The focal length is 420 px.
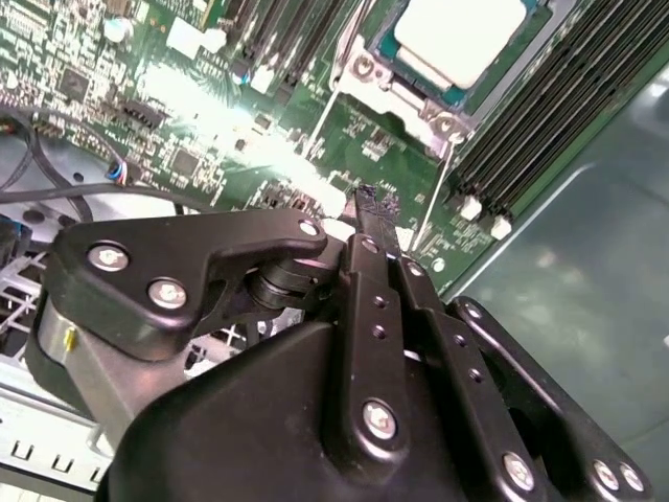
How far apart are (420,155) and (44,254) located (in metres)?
0.208

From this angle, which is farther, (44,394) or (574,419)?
(44,394)

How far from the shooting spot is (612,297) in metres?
0.167

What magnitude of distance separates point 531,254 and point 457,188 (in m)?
0.050

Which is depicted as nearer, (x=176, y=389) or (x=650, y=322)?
(x=176, y=389)

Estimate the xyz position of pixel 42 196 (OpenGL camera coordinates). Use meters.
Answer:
(-0.139, 0.025, -0.196)

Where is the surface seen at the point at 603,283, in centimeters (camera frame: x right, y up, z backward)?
(10.8, -1.4, -16.4)

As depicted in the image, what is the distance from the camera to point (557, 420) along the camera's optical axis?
91 millimetres

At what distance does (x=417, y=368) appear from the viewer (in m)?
0.091

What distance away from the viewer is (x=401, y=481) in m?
0.062

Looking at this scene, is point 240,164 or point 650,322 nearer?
point 650,322

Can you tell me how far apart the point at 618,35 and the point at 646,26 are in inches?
0.45

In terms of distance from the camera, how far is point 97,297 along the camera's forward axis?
0.064 meters

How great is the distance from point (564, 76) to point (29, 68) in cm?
24.2

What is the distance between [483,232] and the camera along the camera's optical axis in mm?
229

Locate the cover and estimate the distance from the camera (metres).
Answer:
(401, 105), 0.188 metres

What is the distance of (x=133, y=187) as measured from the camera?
205 mm

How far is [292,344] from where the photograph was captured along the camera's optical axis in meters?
0.079
